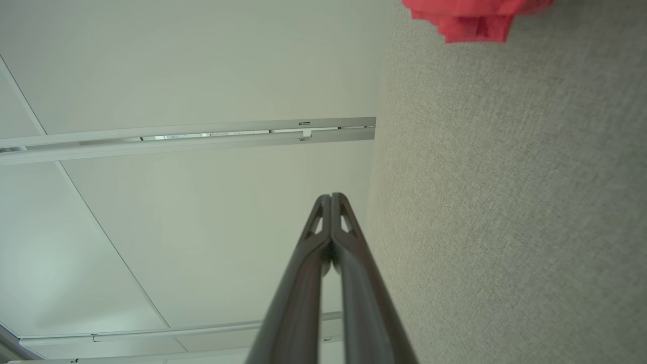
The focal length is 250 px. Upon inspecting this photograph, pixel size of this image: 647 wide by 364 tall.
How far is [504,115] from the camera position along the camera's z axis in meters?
0.151

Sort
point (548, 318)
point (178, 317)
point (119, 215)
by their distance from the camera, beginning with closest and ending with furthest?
1. point (548, 318)
2. point (119, 215)
3. point (178, 317)

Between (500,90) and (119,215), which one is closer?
(500,90)

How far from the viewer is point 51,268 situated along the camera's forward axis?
0.945m

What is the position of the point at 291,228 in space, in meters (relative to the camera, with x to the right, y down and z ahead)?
(-0.114, 0.183, 0.965)

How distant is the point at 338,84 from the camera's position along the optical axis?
0.719 m

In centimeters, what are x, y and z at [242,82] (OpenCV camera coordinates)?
(-21.6, -27.1, 68.9)

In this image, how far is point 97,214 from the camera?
0.850 m

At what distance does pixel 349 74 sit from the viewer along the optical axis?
706 mm

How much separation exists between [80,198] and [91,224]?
0.365 feet

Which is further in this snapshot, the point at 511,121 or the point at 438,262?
the point at 438,262

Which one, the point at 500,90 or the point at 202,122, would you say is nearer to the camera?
the point at 500,90

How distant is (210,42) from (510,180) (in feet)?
2.347

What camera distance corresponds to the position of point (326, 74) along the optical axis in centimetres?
70.0

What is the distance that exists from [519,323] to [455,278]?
0.060 meters

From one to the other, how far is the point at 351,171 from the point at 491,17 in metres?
0.759

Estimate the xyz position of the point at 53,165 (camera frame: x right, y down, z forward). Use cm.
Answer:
(-82.8, -4.7, 74.2)

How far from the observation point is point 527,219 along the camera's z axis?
0.461 ft

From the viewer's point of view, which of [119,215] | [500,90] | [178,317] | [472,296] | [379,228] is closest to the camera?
[500,90]

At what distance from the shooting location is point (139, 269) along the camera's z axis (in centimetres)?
100.7

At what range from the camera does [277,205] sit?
904 mm

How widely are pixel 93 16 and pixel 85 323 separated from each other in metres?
1.356

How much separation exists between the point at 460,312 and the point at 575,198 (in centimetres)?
13.5
